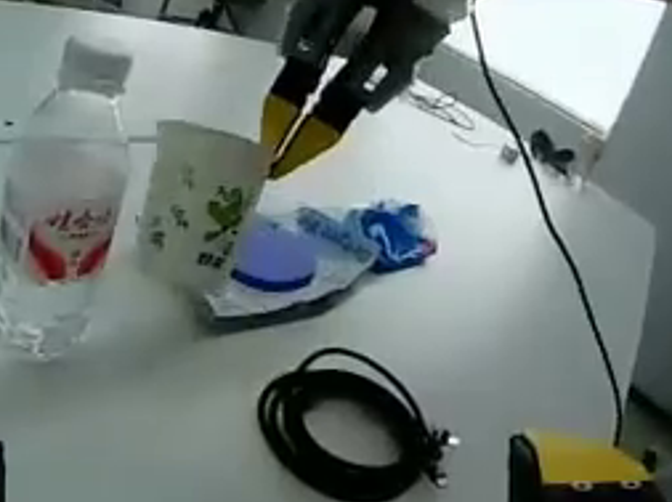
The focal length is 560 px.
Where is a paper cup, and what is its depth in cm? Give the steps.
Position in the image: (208, 171)
Edge pixels: (179, 285), (217, 130)
Span in pixels = √((217 - 179)² + (285 - 130)²) = 160 px
Physical span ≈ 8.2 cm
Distance from the camera = focal length · physical span / span in pixels = 560 · 8.2 / 160 = 28.7 cm
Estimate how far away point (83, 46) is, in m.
0.228
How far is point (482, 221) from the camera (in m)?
0.809
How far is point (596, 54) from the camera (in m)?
2.115
